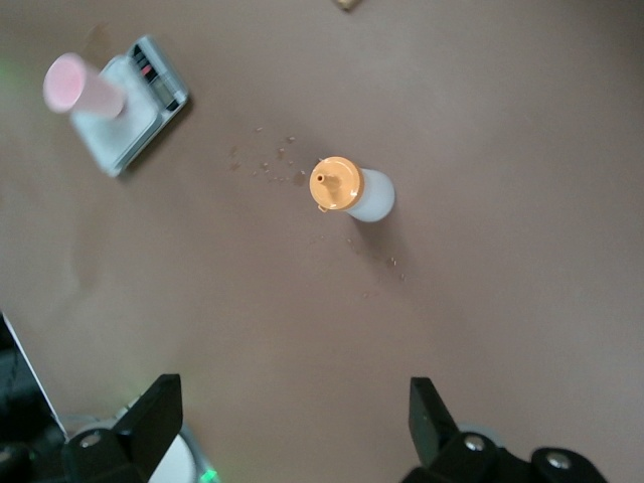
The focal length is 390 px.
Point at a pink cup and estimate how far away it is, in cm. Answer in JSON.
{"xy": [74, 86], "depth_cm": 55.6}
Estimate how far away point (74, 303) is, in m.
0.737
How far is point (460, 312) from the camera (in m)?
0.507
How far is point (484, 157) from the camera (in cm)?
49.2
